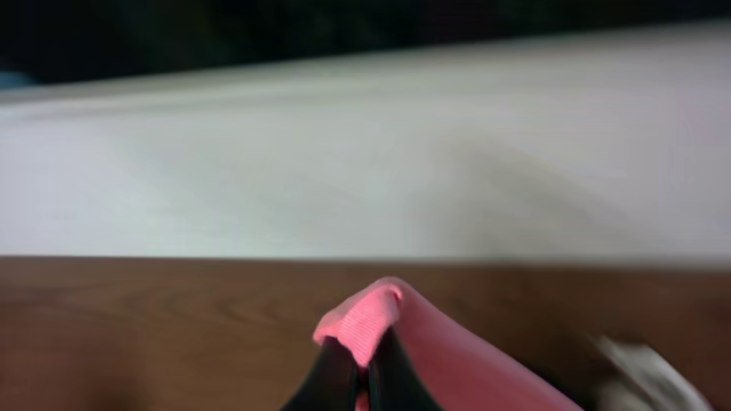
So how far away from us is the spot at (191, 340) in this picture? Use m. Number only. 0.665
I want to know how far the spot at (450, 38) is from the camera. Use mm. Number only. 398
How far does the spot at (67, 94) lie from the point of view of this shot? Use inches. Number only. 22.0
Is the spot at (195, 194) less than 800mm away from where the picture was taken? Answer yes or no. Yes.
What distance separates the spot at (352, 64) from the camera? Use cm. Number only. 43.7
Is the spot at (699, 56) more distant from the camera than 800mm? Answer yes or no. No.
